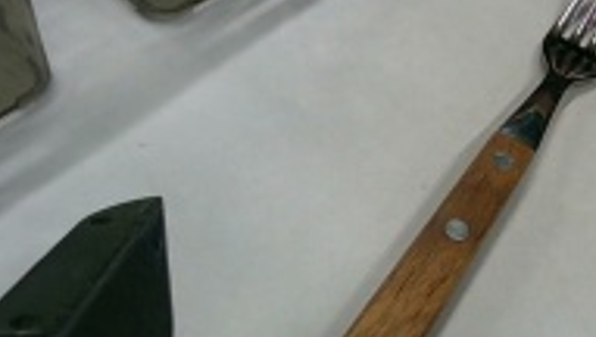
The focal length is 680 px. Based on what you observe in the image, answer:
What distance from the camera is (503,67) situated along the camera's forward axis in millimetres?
221

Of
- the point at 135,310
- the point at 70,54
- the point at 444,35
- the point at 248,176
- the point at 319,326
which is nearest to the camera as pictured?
the point at 135,310

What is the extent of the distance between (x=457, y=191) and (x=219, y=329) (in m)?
0.07

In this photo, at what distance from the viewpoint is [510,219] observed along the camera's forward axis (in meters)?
0.18

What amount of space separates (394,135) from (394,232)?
0.03 metres

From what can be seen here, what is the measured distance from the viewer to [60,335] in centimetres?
6.7

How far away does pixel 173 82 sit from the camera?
0.671 feet

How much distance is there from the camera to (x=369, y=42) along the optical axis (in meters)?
0.22

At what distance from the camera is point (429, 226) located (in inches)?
6.62

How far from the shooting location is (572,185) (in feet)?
0.63

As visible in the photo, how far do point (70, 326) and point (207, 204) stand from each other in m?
0.11

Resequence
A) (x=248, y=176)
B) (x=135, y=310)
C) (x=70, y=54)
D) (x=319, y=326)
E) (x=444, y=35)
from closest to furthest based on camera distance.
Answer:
(x=135, y=310) < (x=319, y=326) < (x=248, y=176) < (x=70, y=54) < (x=444, y=35)

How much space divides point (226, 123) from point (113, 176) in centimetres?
3.5

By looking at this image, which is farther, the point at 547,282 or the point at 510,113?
the point at 510,113

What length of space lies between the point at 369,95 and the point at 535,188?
5.7 centimetres

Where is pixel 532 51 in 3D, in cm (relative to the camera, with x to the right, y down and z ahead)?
(8.0, -4.0, 22.6)

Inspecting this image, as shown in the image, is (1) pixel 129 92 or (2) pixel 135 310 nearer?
(2) pixel 135 310

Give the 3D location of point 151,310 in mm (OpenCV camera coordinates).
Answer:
(-19, 19, 89)

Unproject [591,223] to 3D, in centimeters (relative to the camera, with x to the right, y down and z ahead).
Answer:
(8.3, 1.5, 18.5)

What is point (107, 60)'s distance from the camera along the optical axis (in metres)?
0.21

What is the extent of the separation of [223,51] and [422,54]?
64 mm

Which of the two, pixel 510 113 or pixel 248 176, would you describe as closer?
pixel 248 176

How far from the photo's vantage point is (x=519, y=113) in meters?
0.20
